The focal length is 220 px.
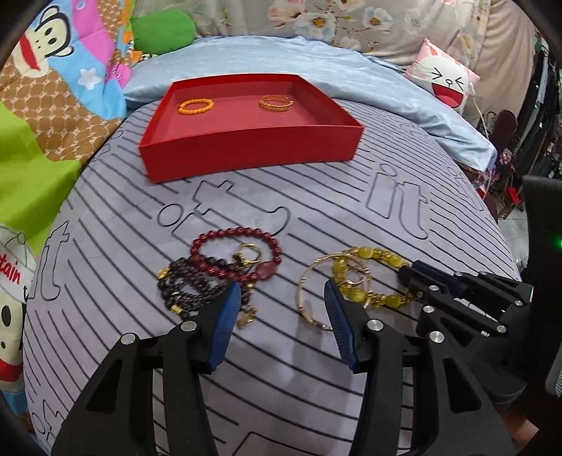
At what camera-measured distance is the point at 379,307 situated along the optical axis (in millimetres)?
151

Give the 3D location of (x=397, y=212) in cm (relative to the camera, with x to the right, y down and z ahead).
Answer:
(12.7, -1.8, 21.2)

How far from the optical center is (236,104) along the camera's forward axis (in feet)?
1.073

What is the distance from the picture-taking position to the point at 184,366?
0.179 feet

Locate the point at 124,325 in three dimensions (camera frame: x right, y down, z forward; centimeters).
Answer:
(-11.7, 7.3, 11.8)

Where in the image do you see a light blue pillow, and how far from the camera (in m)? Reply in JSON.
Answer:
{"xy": [281, 56], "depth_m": 0.512}

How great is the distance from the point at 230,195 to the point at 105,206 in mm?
144

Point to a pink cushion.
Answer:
(446, 81)

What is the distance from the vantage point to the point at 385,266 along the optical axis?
0.173 m

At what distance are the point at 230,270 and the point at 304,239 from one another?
0.217ft

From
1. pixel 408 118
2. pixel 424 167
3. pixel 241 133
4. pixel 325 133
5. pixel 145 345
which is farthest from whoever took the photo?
pixel 408 118

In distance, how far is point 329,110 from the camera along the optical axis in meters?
0.272

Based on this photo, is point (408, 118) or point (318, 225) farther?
point (408, 118)

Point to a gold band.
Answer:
[276, 102]

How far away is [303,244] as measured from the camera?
17.7 cm

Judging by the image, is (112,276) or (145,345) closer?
(145,345)

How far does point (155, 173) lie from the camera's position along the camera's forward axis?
7.49 inches

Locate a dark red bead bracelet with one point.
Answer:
(239,233)

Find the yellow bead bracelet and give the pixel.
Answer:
(372,254)

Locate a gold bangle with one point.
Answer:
(306,291)

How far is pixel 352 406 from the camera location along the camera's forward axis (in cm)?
10.3

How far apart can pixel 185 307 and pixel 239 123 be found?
0.846ft

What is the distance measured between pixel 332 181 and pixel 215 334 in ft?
0.639
